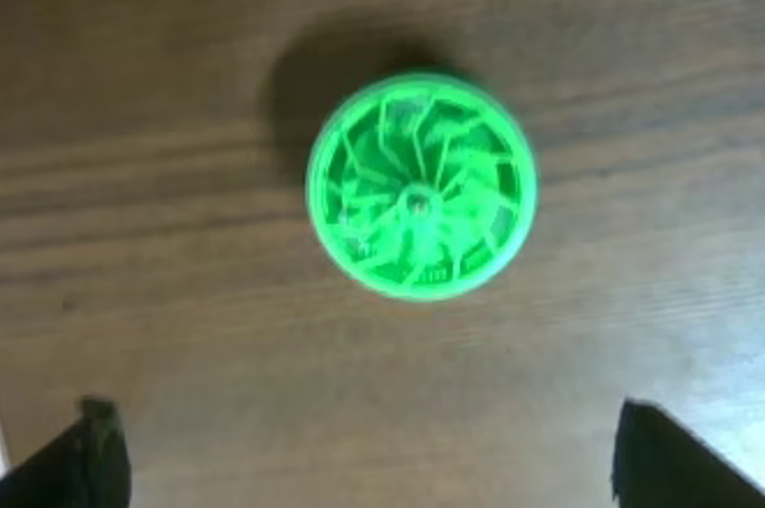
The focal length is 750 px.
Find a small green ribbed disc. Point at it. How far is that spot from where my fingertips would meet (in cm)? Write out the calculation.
Where the fingertips would meet: pixel (349, 450), depth ~ 9.5 cm
Small green ribbed disc: pixel (421, 174), depth ~ 16.7 cm
Forward = object depth - fingertip depth = 16.7 - 9.5 = 7.2 cm
Right of the fingertips ~ 1.6 cm
Down from the fingertips ~ -3.5 cm
Total distance = sqrt(forward**2 + right**2 + down**2) = sqrt(7.2**2 + 1.6**2 + (-3.5)**2) = 8.2 cm
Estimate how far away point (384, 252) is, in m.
0.17
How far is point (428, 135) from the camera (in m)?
0.17
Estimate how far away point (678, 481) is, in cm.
7.5
